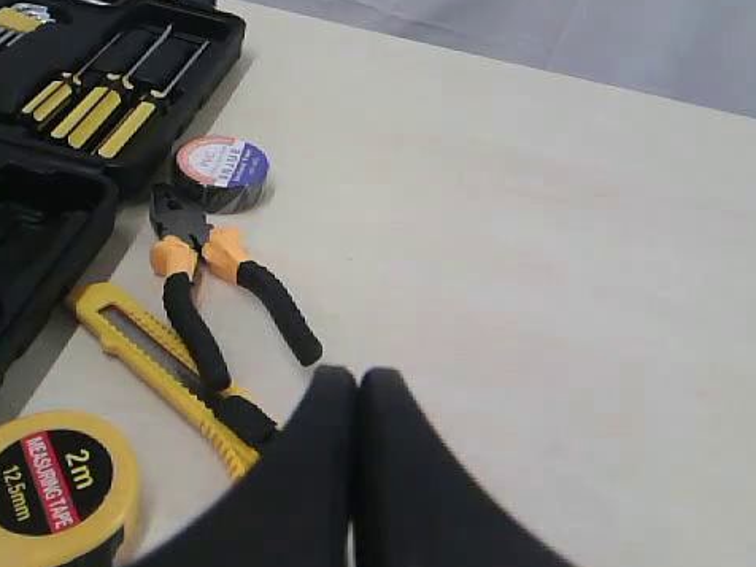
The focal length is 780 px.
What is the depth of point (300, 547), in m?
0.068
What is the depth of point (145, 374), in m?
0.323
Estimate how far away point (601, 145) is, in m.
0.565
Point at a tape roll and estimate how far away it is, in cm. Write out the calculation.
Pixel: (221, 172)
Endpoints: (172, 174), (267, 174)
Span in the image = 267 − 172 = 95 px
True span ≈ 5.1 cm
Distance from the camera = focal length × true span ÷ span in the image = 780 × 5.1 ÷ 95 = 41.9 cm
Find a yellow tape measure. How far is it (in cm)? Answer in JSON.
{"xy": [42, 489], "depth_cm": 26.3}
